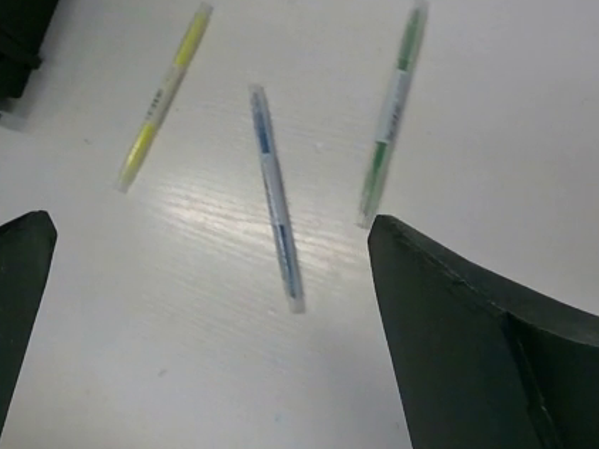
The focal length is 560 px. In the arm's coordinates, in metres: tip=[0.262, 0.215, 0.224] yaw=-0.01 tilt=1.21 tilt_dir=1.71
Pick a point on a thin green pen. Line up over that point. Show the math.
Thin green pen: at (389, 125)
Spot straight below the gripper: (347, 289)
Gap right in the image ≈ 0.032 m
Gap up in the image ≈ 0.098 m
Image right, in the arm's axes = (cos(yaw), sin(yaw)) = (cos(-0.01), sin(-0.01)) = (1.000, -0.010)
Image up, in the arm's axes = (-sin(yaw), cos(yaw)) = (0.010, 1.000)
Move = gap right · image right + gap up · image up = 0.032 · (1.000, -0.010) + 0.098 · (0.010, 1.000) = (0.033, 0.098) m
Target = tip + move = (0.262, 0.215) + (0.033, 0.098) = (0.295, 0.313) m
Length of the move = √(0.033² + 0.098²) = 0.103 m
Already lined up (within 0.02 m)? 0.103 ≥ 0.02, so no
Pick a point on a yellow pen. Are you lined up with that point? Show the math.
Yellow pen: at (190, 43)
Spot straight below the gripper: (347, 289)
Gap right in the image ≈ -0.103 m
Gap up in the image ≈ 0.179 m
Image right, in the arm's axes = (cos(yaw), sin(yaw)) = (cos(-0.01), sin(-0.01)) = (1.000, -0.010)
Image up, in the arm's axes = (-sin(yaw), cos(yaw)) = (0.010, 1.000)
Move = gap right · image right + gap up · image up = -0.103 · (1.000, -0.010) + 0.179 · (0.010, 1.000) = (-0.101, 0.180) m
Target = tip + move = (0.262, 0.215) + (-0.101, 0.180) = (0.161, 0.395) m
Length of the move = √((-0.101)² + 0.180²) = 0.206 m
Lined up (within 0.02 m)? 0.206 ≥ 0.02, so no
